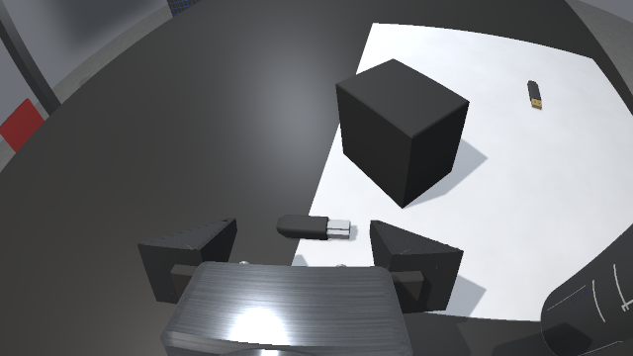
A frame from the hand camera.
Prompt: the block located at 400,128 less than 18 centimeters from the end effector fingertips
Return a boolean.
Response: true

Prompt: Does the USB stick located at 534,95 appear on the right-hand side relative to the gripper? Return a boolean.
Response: true

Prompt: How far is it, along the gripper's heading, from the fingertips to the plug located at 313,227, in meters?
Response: 0.038 meters

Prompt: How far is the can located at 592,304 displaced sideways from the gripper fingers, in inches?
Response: right by 5.6 inches

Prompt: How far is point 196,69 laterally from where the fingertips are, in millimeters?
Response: left by 185 millimeters

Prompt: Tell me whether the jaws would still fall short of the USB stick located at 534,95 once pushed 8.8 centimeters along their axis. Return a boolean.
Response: true

